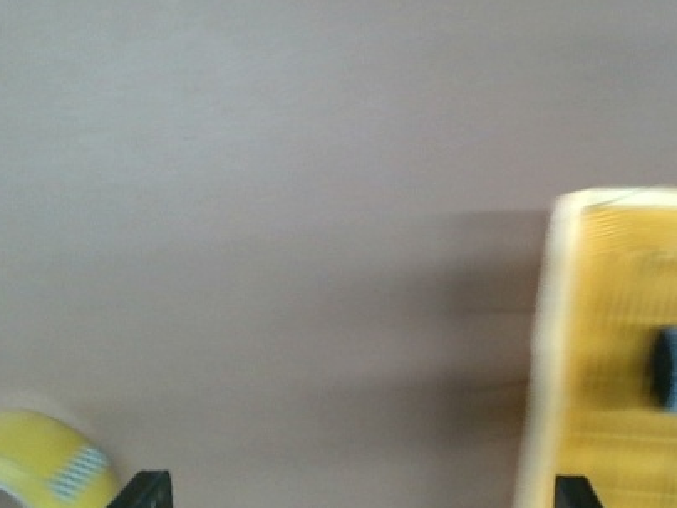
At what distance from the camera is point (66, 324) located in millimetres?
385

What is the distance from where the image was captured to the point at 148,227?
375 mm

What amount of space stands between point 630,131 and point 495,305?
0.124 meters

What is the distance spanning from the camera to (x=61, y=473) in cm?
35.7

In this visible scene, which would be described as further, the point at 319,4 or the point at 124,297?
the point at 124,297

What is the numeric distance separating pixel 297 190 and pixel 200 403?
0.442ft

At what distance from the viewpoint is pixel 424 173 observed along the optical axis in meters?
0.359

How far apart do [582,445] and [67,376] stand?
299 mm

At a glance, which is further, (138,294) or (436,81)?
(138,294)

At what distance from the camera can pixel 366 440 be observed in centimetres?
37.7

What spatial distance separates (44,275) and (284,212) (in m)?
0.140

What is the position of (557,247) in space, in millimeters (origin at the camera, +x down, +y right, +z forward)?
(-3, 104, 298)

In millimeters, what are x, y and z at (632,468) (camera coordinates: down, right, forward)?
(127, 173, 365)

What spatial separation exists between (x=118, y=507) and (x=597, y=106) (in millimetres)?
314

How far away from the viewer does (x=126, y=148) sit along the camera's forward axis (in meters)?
0.372

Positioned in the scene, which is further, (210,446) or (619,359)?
(210,446)

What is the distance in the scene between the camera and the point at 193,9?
1.184ft

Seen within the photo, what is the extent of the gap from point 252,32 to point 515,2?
14.5cm

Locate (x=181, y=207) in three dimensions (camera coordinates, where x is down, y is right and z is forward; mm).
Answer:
(-26, -86, 372)

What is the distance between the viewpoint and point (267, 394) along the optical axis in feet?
1.244

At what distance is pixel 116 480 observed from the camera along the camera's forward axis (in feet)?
1.287
